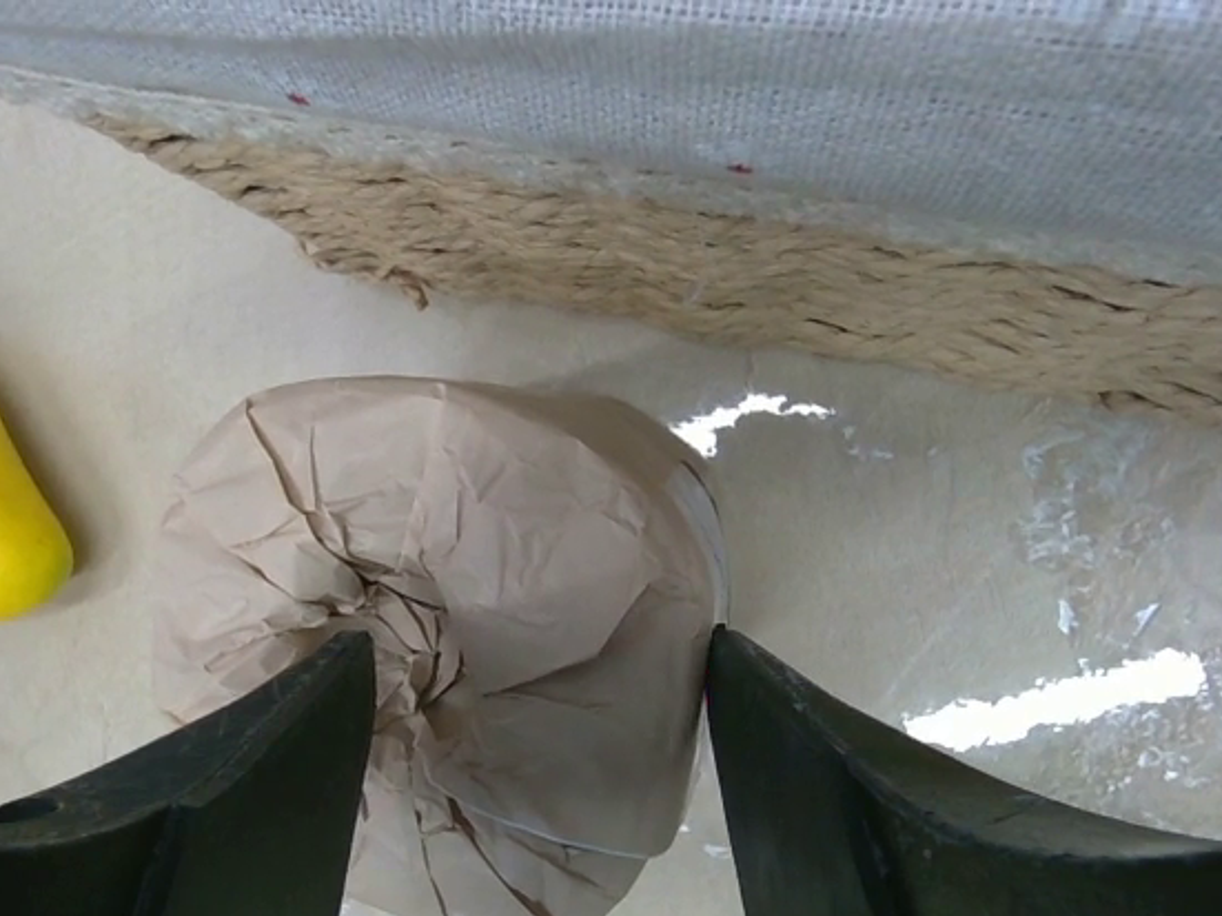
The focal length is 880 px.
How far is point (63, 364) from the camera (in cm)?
29.0
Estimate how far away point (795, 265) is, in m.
0.15
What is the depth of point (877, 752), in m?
0.09
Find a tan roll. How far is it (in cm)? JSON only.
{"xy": [484, 599], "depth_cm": 13.7}
